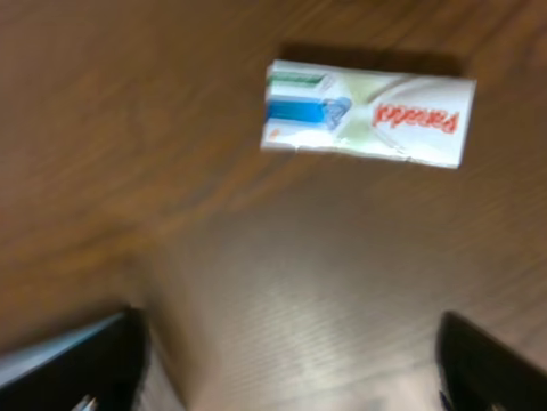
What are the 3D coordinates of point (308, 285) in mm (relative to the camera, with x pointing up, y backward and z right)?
(-59, -272, 26)

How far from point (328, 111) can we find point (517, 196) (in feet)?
0.45

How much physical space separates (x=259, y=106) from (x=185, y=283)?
145 mm

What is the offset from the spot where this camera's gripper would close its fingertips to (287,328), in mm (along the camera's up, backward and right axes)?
(-59, -186, 7)

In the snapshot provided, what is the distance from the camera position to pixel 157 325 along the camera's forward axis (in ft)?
0.99

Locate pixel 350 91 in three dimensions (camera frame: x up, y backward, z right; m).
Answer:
(0.067, -0.215, 0.045)

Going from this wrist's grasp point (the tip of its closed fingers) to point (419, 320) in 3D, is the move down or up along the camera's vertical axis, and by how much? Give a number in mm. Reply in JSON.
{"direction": "down", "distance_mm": 48}

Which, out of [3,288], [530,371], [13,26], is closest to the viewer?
[530,371]

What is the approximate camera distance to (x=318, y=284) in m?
0.27

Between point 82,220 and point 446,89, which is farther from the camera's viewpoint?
point 82,220

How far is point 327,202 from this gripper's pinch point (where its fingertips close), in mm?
171

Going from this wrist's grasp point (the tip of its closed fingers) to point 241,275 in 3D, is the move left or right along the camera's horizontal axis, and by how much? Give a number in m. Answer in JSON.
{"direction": "left", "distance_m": 0.029}

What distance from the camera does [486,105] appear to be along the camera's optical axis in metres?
0.23

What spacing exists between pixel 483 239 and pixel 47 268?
33.6cm

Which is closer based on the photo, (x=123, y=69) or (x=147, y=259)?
(x=123, y=69)

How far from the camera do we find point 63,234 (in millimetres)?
303

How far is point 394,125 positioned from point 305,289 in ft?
0.44

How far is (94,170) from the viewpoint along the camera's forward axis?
0.29m

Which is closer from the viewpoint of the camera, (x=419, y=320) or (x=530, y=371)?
(x=530, y=371)

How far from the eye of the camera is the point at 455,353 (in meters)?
0.08

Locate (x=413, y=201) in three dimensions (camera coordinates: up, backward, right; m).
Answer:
(0.003, -0.247, 0.095)

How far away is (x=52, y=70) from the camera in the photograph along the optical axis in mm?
279

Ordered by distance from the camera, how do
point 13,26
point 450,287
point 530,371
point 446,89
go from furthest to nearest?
point 13,26 > point 450,287 > point 446,89 > point 530,371

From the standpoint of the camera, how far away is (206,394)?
30.5cm

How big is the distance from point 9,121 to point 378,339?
327 millimetres

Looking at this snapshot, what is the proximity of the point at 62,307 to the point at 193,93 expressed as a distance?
210 millimetres

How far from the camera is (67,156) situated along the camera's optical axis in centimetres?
29.0
